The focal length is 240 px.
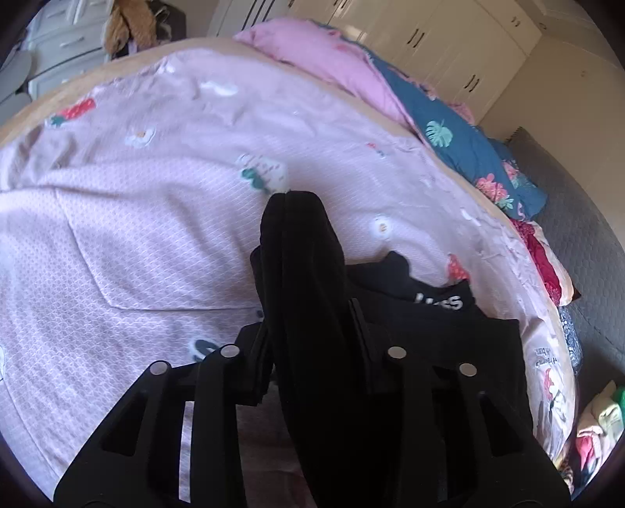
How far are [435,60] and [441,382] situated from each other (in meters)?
2.773

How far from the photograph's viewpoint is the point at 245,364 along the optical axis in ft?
0.238

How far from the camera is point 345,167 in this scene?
1.055 ft

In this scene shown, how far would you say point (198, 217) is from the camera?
16.6cm

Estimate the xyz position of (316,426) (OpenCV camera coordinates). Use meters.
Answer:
(0.002, 0.058, 0.063)

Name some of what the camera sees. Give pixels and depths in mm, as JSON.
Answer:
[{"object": "blue floral quilt", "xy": [461, 145], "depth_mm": 753}, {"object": "pink bed cover", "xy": [176, 195], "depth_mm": 162}, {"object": "pink pillow", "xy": [320, 51], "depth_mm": 714}, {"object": "small black garment", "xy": [430, 313], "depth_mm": 206}]

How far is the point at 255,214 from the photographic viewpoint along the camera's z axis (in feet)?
0.626

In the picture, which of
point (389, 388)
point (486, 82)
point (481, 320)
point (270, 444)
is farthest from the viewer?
point (486, 82)

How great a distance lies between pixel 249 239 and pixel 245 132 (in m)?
0.162

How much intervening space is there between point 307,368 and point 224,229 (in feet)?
0.425

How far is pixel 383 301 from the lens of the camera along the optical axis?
0.191 metres

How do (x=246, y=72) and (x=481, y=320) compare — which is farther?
(x=246, y=72)

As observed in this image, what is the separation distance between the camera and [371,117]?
68.0cm

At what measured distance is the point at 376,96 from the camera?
0.790m

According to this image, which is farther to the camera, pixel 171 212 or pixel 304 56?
pixel 304 56

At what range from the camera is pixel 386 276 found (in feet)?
0.686

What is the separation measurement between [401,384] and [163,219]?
169 millimetres

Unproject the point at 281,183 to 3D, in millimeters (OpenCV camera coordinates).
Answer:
(-31, -67, 236)
